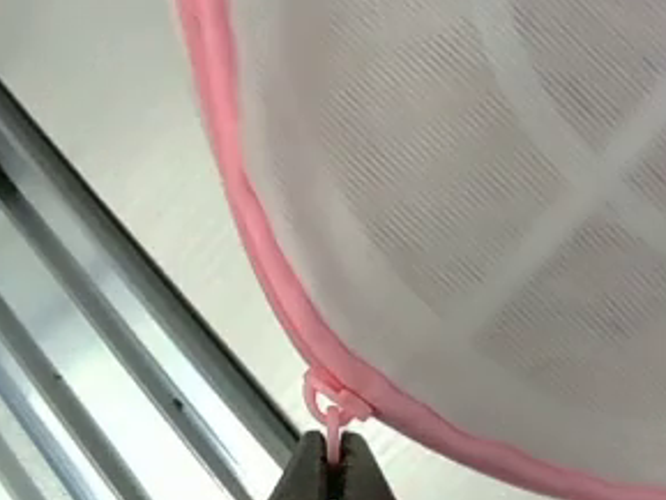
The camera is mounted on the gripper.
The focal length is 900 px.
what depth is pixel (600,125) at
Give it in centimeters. 14.3
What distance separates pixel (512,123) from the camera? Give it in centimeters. 14.1
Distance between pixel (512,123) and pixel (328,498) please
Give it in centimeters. 6.4
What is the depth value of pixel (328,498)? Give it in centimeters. 11.7
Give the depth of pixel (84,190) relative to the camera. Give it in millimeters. 315
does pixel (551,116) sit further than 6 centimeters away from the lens Yes.
